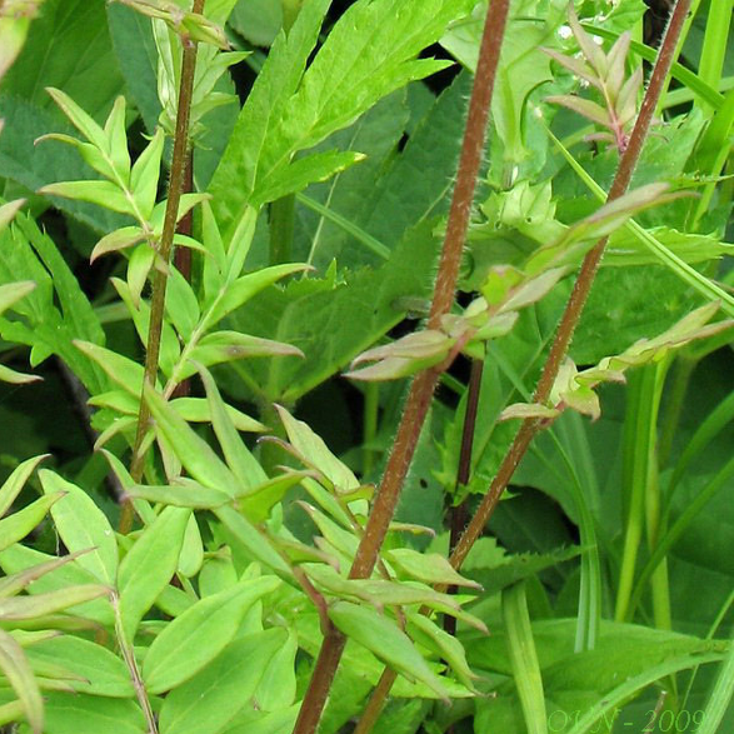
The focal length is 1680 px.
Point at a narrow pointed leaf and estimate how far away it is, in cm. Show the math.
Pixel: (200, 634)
Opposite edges: (145, 683), (273, 577)
Size in the image = √((273 − 145)² + (683 − 577)²) = 166 px
True size ≈ 4.8 cm
Depth = focal length × true size ÷ size in the image = 1680 × 4.8 ÷ 166 = 48.6 cm
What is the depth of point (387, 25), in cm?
65.3
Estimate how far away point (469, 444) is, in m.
0.710
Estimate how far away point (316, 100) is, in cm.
66.2
